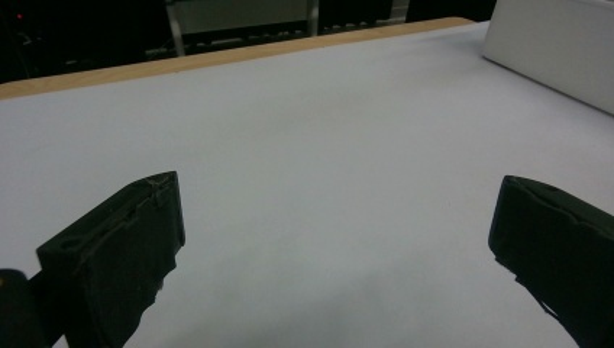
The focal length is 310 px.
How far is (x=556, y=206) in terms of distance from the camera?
2.75 inches

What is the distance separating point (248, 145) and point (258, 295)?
0.431ft

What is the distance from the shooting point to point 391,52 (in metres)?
0.433

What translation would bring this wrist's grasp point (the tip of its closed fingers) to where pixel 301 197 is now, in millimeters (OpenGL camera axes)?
(-13, -10, -106)

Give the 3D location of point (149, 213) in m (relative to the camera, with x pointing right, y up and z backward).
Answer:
(-0.036, -0.009, -0.073)

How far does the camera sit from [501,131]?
0.970 ft

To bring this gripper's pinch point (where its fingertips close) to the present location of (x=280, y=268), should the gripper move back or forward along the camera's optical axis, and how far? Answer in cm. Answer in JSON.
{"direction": "forward", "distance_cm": 6.3}

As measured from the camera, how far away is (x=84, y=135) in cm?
25.8

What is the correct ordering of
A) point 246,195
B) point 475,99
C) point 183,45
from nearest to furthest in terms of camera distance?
point 246,195 → point 475,99 → point 183,45

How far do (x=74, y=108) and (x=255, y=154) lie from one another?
184 mm

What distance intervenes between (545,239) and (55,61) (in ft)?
6.459

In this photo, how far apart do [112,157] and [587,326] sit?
274mm

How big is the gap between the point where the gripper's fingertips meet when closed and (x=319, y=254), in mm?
83

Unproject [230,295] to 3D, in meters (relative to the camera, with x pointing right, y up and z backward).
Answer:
(-0.039, -0.063, -0.163)

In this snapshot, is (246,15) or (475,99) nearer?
(475,99)

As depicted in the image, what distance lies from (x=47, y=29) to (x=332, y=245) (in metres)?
1.968

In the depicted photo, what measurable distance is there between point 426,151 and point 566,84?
22.3 cm

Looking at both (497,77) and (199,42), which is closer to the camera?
(497,77)

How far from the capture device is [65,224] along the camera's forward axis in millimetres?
190

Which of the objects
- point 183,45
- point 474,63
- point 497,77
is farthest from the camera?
point 183,45

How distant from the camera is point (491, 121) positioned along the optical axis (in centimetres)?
30.8

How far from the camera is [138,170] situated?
0.229 metres

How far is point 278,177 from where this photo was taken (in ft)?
0.762

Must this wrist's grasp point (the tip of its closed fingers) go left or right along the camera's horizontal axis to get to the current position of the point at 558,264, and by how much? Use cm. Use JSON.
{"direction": "right", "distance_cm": 4.6}

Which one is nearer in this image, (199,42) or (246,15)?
(246,15)

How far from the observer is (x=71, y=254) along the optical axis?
0.175 feet

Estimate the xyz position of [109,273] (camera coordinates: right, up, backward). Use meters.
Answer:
(-0.038, -0.019, -0.060)
